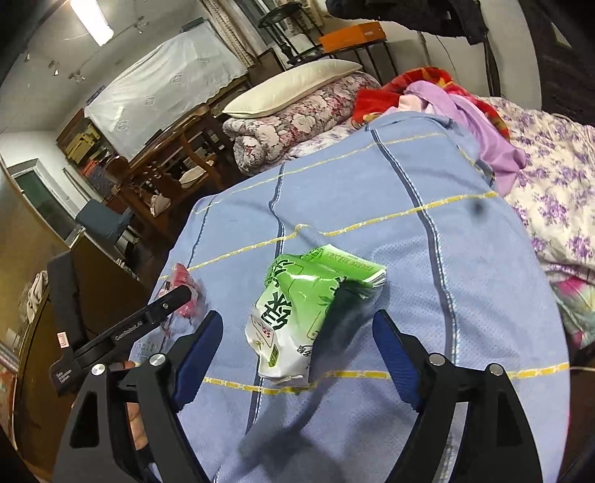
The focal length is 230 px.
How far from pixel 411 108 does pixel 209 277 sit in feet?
1.71

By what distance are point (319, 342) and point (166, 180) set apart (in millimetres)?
1010

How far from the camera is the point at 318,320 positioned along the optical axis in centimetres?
11.6

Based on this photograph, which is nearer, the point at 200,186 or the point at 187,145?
the point at 187,145

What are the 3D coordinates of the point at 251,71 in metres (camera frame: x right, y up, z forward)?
(-0.603, 2.333, 2.210)

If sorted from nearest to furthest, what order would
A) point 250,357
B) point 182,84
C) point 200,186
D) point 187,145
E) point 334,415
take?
point 334,415, point 250,357, point 187,145, point 200,186, point 182,84

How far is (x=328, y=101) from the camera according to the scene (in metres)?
0.86

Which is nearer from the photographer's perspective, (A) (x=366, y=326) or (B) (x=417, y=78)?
(A) (x=366, y=326)

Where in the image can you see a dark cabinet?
(41, 353)

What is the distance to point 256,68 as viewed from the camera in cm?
209.0

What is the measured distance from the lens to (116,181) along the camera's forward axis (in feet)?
2.63

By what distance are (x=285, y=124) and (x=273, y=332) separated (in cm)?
90.3

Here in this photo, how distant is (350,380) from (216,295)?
6.94 inches

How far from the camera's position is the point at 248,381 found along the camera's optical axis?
16.1cm

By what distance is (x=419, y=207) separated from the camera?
0.19 m

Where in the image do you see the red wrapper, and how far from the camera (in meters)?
[180,276], 0.242 meters

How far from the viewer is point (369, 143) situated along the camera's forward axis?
0.983 ft

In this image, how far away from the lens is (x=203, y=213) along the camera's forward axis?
409 mm

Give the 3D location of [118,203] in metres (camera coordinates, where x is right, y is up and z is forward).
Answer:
(-2.322, 0.640, 2.233)
